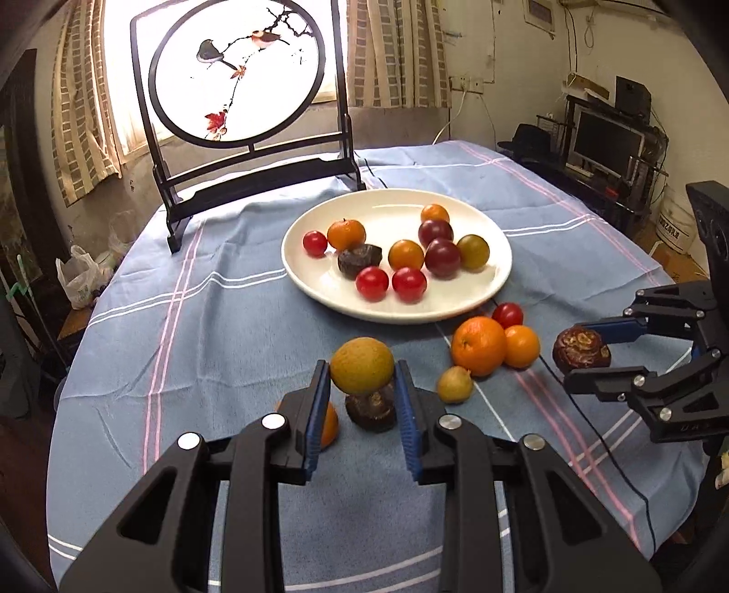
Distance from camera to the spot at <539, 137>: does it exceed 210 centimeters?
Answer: nope
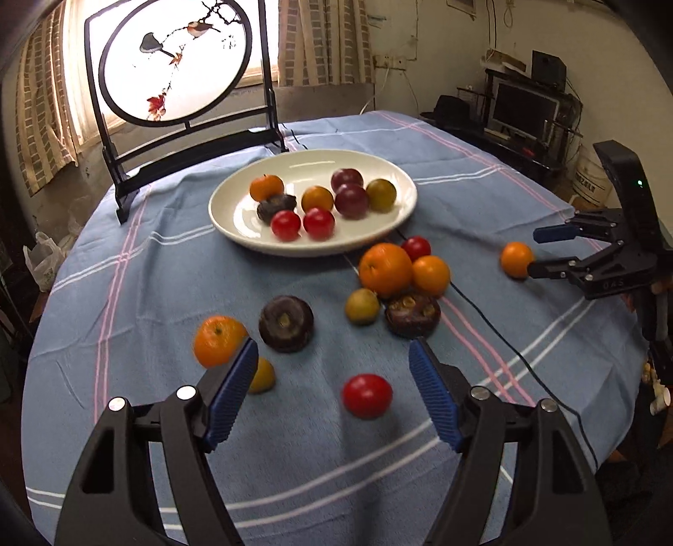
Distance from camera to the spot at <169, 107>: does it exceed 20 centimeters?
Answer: yep
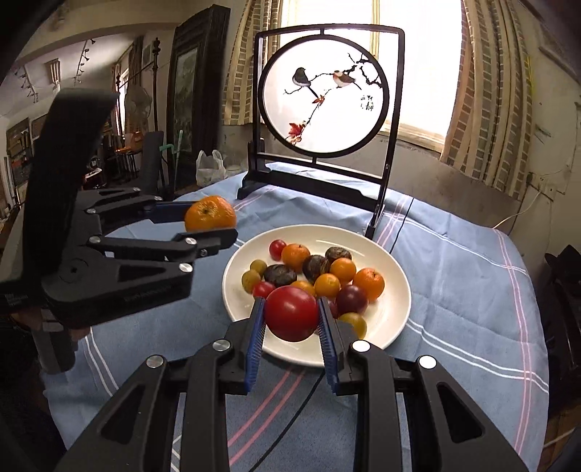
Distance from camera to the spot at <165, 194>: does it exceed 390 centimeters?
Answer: nope
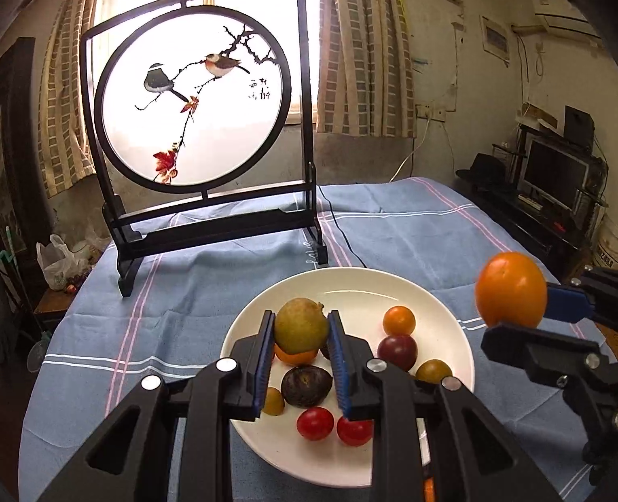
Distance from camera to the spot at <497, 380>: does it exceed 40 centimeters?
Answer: nope
